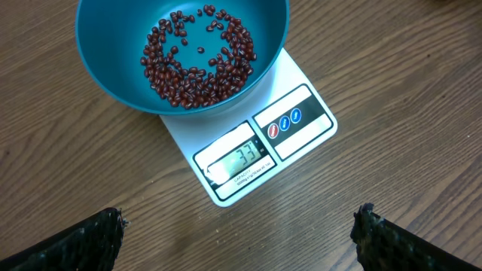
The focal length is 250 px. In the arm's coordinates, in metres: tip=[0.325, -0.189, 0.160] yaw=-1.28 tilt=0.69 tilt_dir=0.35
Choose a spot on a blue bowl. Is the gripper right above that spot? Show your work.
Blue bowl: at (114, 22)
Going straight down, the gripper lands at: (247, 205)
Gap right in the image ≈ -0.121 m
Gap up in the image ≈ 0.161 m
Image right, in the arm's axes = (cos(yaw), sin(yaw)) = (cos(-1.28), sin(-1.28)) = (0.287, -0.958)
Image up, in the arm's axes = (-sin(yaw), cos(yaw)) = (0.958, 0.287)
Move = gap right × image right + gap up × image up = -0.121 × (0.287, -0.958) + 0.161 × (0.958, 0.287) = (0.120, 0.162) m
Target = tip + move = (0.325, -0.189) + (0.120, 0.162) = (0.445, -0.027) m
Length of the move = √(0.120² + 0.162²) = 0.202 m
Lined up (within 0.02 m)? 0.202 ≥ 0.02, so no
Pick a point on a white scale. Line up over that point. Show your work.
White scale: at (239, 143)
Going straight down, the gripper lands at: (247, 205)
Gap right in the image ≈ -0.008 m
Gap up in the image ≈ 0.062 m
Image right, in the arm's axes = (cos(yaw), sin(yaw)) = (cos(-1.28), sin(-1.28)) = (0.287, -0.958)
Image up, in the arm's axes = (-sin(yaw), cos(yaw)) = (0.958, 0.287)
Move = gap right × image right + gap up × image up = -0.008 × (0.287, -0.958) + 0.062 × (0.958, 0.287) = (0.057, 0.025) m
Target = tip + move = (0.325, -0.189) + (0.057, 0.025) = (0.382, -0.164) m
Length of the move = √(0.057² + 0.025²) = 0.062 m
Lined up to begin with (within 0.02 m)? 0.062 ≥ 0.02, so no
